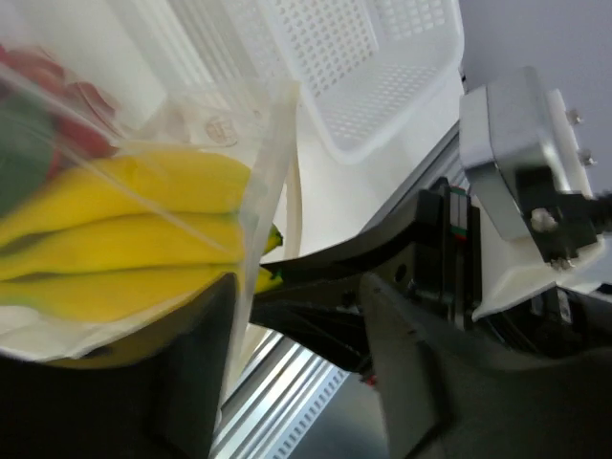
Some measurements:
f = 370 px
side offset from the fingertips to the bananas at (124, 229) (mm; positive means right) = -92
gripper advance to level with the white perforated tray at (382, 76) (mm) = 361
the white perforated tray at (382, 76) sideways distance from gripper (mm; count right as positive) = 93
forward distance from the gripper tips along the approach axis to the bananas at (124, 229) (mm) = 42
